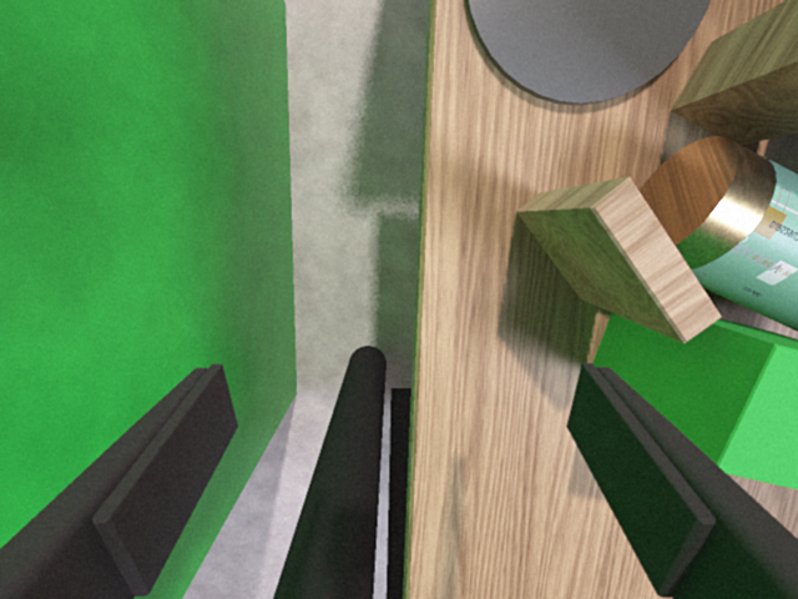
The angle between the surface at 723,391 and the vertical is 0 degrees.
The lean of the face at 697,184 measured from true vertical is 0 degrees.
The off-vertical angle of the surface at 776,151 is 0 degrees.
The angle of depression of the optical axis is 78 degrees.
